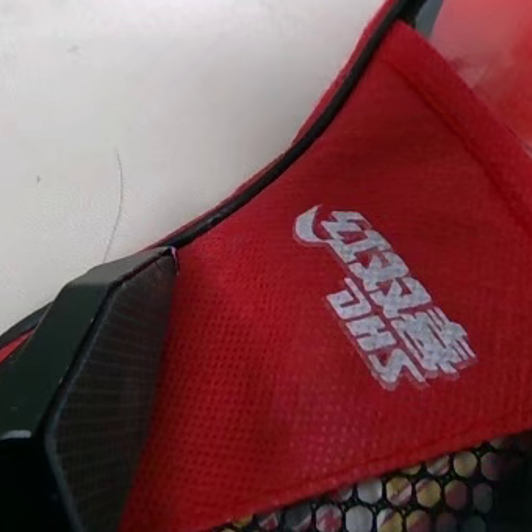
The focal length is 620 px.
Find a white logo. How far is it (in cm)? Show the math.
Position in the image: (402, 337)
Edge pixels: (299, 216), (438, 375)
Apparent size = √((438 - 299)² + (375 - 216)²) = 211 px
Physical size ≈ 3.5 cm
Distance from the camera = focal length × physical size / apparent size = 620 × 3.5 / 211 = 10.3 cm
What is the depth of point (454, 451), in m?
0.09
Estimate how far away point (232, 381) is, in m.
0.09
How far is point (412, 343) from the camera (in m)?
0.09
